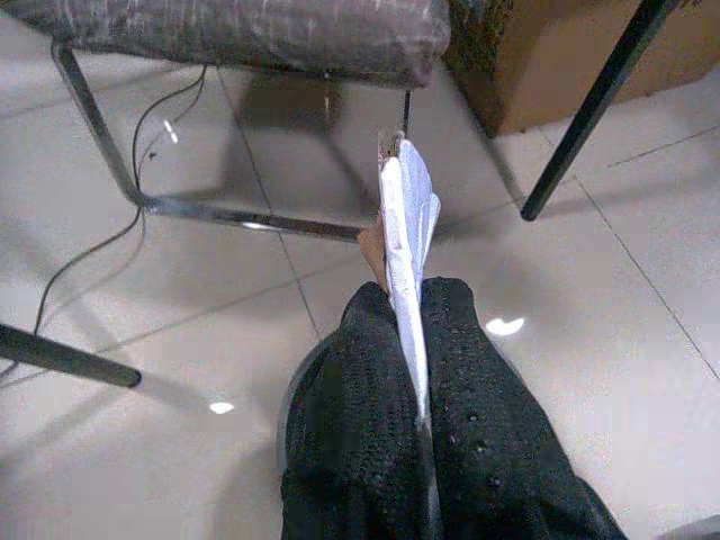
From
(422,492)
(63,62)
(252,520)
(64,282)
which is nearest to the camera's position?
(422,492)

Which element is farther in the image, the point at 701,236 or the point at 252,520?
the point at 701,236

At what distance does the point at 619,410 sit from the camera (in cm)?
72.8

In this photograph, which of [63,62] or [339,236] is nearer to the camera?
[63,62]

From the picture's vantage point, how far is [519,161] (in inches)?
35.54

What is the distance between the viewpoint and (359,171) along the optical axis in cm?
88.6

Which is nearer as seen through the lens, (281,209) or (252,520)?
(252,520)

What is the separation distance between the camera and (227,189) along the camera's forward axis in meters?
0.863

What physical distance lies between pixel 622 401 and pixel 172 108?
0.995 metres

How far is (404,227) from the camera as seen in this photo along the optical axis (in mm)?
76

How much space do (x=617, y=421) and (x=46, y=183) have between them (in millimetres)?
1085

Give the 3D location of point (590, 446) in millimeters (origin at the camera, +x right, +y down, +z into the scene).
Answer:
(353, 273, 706)

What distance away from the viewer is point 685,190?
2.913 feet

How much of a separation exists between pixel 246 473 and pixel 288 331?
0.221 m

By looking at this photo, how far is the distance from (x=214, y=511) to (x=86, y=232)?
0.530 meters

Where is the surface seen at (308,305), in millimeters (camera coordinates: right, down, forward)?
(-92, 59, 778)

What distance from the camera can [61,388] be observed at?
71.2 cm

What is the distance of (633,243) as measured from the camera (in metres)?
0.841

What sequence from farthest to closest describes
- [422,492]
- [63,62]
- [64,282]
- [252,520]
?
[64,282] > [252,520] > [63,62] > [422,492]

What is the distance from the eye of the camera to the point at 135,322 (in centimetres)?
75.8

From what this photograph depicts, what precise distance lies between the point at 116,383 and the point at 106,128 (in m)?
0.372

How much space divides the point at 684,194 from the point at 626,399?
43.9cm

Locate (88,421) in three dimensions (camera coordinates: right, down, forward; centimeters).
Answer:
(-41.9, 23.0, 69.5)
